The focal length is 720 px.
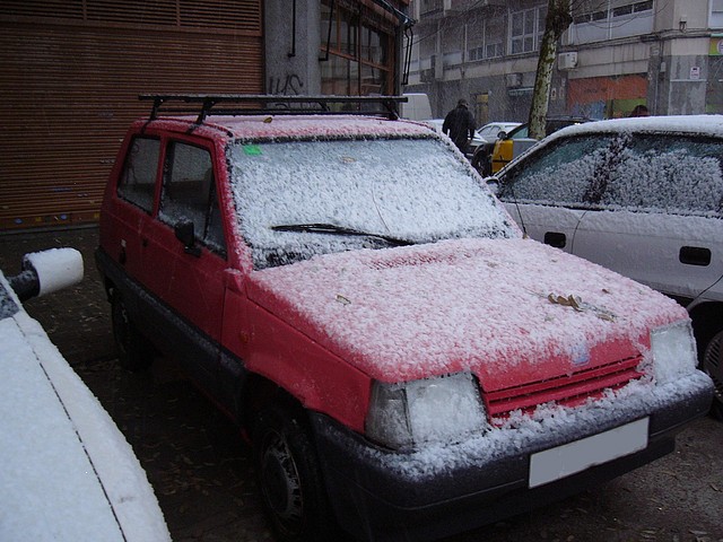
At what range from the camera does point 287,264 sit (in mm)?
3068

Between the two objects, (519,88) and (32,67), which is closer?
(32,67)

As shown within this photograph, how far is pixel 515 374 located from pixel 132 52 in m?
8.97

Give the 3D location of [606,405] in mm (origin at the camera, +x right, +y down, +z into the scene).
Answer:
(874, 482, 2584)

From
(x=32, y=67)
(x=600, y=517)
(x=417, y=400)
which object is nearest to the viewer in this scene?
(x=417, y=400)

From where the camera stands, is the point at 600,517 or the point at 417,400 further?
the point at 600,517

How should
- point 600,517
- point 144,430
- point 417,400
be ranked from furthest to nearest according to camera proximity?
point 144,430
point 600,517
point 417,400

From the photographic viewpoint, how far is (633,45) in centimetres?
2842

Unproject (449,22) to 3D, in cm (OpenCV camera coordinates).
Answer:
(492, -1401, 4069)

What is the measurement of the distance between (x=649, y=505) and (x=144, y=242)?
295cm

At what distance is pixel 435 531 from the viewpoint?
2.33 metres

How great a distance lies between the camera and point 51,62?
930 cm

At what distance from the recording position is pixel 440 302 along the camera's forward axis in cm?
273

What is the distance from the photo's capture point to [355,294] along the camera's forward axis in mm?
2760

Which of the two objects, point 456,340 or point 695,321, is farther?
point 695,321

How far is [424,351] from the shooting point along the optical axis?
2.35m

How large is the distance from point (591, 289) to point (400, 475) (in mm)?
1288

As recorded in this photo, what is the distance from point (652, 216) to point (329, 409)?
2652 mm

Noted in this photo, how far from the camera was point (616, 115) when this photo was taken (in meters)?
29.4

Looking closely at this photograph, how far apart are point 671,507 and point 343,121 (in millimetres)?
2487

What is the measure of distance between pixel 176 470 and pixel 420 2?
140ft

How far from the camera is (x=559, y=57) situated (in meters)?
32.0

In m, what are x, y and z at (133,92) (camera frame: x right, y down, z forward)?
(-3.17, -2.49, 10.06)
